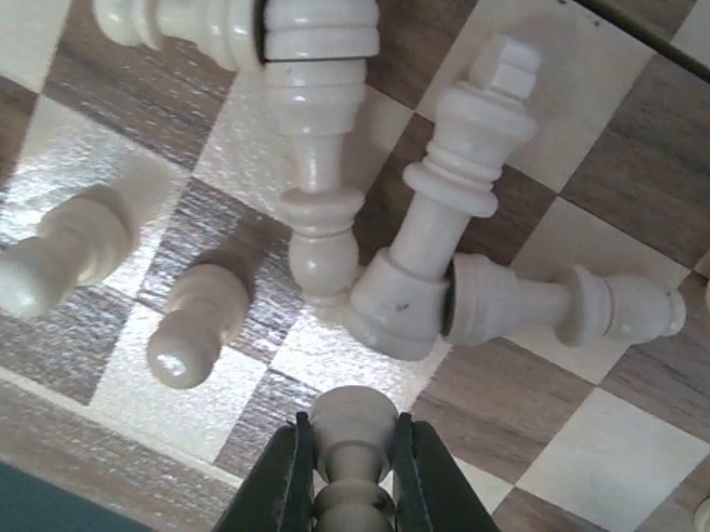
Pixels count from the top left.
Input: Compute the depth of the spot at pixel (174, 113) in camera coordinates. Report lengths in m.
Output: 0.103
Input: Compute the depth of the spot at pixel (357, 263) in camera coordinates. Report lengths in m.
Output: 0.103
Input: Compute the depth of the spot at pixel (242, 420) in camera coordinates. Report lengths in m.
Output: 0.127
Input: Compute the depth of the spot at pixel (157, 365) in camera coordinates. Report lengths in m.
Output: 0.092
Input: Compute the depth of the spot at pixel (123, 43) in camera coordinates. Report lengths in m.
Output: 0.093
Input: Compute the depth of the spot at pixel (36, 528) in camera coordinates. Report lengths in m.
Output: 0.172
